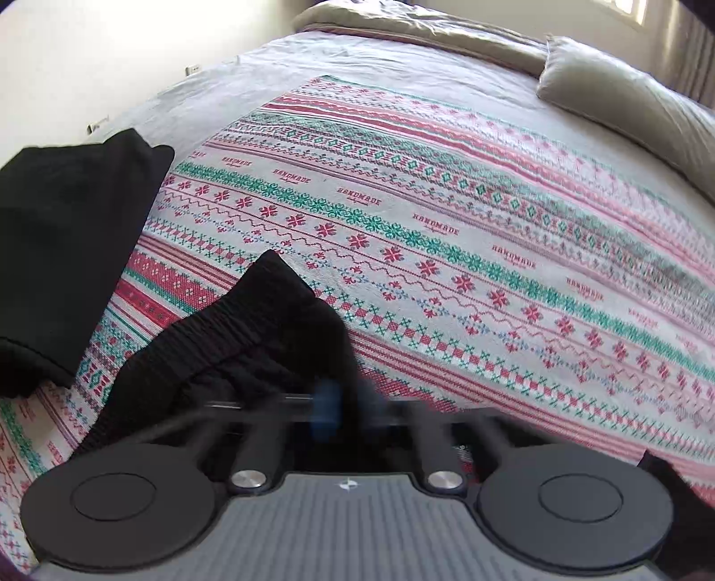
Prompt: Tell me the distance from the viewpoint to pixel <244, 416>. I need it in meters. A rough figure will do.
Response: 0.09 meters

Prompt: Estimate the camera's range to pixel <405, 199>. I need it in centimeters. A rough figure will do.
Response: 28 centimeters

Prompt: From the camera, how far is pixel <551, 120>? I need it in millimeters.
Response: 421 millimeters

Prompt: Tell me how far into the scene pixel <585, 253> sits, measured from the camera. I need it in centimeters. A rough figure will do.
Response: 25 centimeters

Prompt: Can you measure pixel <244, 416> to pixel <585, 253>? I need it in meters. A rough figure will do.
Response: 0.31 meters

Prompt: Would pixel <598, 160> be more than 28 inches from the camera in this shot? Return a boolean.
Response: False

